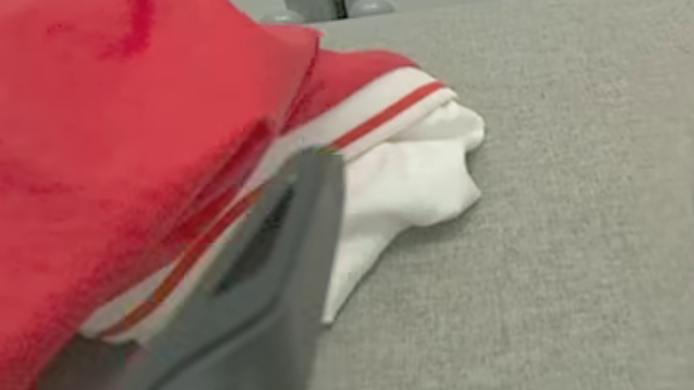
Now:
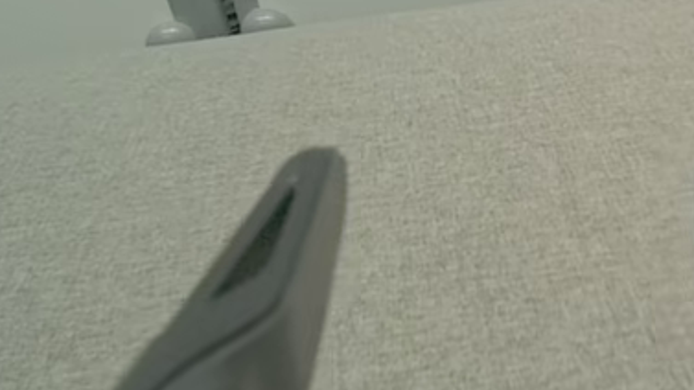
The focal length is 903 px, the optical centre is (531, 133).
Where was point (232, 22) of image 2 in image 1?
[340, 10]
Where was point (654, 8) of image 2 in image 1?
out of view
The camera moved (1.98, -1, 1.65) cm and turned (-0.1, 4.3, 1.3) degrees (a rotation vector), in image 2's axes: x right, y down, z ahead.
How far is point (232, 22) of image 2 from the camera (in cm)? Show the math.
Same point in image 1: (340, 10)
Lens distortion: small
With the camera's turn undone = (340, 10) rotated by (0.1, -4.3, -1.3) degrees = (265, 11)
Parallax in x = 265 - 232 = 33 px
Pixels from centre = 265 - 531 = -266 px
Depth = (focal length · move right - pixels from centre · move ahead) / parallax = (903 · 1.98 - (-266) · 1.65) / 33 = (1787.94 - (-438.9)) / 33 = 2226.84 / 33 = 67.5 cm
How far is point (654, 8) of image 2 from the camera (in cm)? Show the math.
Same point in image 1: out of view, so can't triangulate
Depth ≈ 37.0 cm
